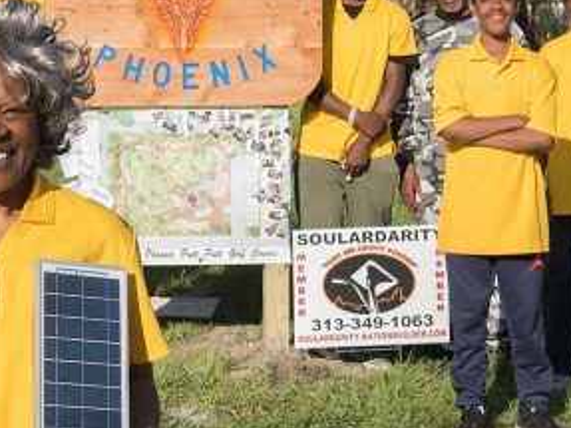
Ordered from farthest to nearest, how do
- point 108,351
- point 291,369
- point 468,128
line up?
point 291,369 → point 468,128 → point 108,351

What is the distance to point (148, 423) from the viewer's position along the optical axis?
2.96 metres

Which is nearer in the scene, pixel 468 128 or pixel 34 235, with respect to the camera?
pixel 34 235

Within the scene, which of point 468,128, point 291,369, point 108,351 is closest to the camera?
point 108,351

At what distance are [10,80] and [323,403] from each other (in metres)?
4.11

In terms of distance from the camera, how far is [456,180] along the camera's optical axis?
6378mm

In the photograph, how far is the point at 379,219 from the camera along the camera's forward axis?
7.68 metres

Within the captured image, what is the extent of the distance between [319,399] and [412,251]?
103 cm

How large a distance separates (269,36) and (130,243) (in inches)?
176

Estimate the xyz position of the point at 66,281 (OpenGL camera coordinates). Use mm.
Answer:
(-363, -113, -2744)

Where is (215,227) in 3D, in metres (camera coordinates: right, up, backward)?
(-0.32, -0.06, -7.65)

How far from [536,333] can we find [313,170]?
1.70 m

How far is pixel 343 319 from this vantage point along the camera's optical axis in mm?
7492

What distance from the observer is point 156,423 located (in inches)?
118

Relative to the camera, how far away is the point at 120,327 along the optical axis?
9.20 feet

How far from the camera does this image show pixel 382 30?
7452 millimetres

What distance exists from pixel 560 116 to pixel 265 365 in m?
1.69

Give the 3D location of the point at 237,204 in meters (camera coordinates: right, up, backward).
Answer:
(-0.22, 0.05, -7.63)

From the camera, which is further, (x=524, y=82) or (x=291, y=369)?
(x=291, y=369)

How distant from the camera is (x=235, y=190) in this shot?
301 inches

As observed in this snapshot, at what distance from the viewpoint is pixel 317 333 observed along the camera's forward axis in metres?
7.48

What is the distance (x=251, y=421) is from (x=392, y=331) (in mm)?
1205

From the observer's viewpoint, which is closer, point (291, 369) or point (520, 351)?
point (520, 351)
